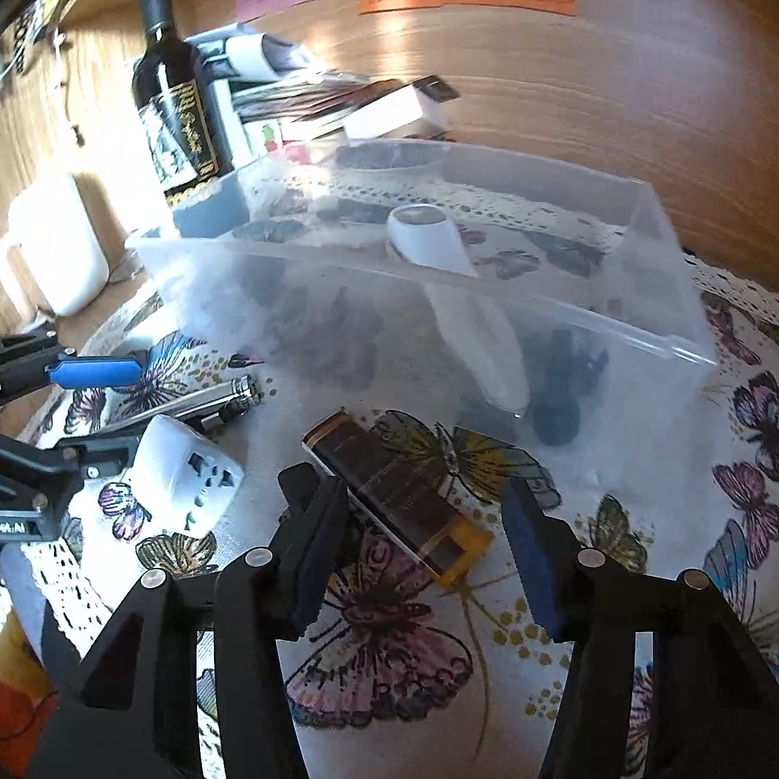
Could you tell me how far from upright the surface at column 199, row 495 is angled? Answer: 7°
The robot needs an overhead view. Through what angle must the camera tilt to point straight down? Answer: 40°
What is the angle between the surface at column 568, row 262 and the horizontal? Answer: 0°
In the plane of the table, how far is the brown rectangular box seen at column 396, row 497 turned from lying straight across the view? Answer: 48°
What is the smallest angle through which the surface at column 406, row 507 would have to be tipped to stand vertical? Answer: 77°
